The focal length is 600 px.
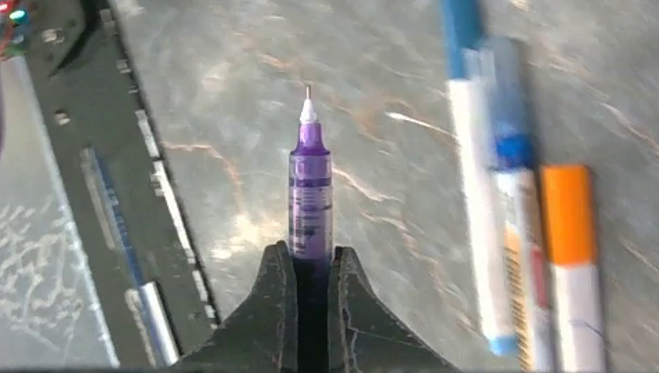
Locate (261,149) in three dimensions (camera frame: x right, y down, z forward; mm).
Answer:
(-32, -17, 281)

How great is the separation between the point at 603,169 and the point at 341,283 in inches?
4.21

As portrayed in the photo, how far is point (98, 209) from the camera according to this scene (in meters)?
0.384

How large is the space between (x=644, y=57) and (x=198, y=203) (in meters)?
0.223

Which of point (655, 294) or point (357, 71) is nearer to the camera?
point (655, 294)

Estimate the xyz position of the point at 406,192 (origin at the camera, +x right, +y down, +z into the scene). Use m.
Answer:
(0.030, 0.002, 0.229)

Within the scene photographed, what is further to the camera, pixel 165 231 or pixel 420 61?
pixel 165 231

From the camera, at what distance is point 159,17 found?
1.061 ft

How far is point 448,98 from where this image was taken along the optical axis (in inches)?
8.38

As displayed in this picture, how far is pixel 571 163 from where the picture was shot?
187 mm

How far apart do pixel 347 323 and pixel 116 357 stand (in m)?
0.344

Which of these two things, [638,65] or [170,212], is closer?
[638,65]

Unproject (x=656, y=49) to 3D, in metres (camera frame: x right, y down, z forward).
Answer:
(0.092, -0.039, 0.168)

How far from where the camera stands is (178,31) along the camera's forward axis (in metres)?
0.312

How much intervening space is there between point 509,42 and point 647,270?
3.20 inches

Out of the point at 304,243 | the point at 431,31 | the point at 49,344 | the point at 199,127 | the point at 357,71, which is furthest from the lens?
the point at 49,344

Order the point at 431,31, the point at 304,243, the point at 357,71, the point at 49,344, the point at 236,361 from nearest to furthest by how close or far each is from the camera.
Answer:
the point at 236,361 < the point at 304,243 < the point at 431,31 < the point at 357,71 < the point at 49,344

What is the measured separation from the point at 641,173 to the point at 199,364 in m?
0.146

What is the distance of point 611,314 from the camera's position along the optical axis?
0.604 feet

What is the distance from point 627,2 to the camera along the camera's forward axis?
0.561 feet

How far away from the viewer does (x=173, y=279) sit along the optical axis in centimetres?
34.3

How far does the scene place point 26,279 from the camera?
480 mm

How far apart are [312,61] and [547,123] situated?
104 millimetres
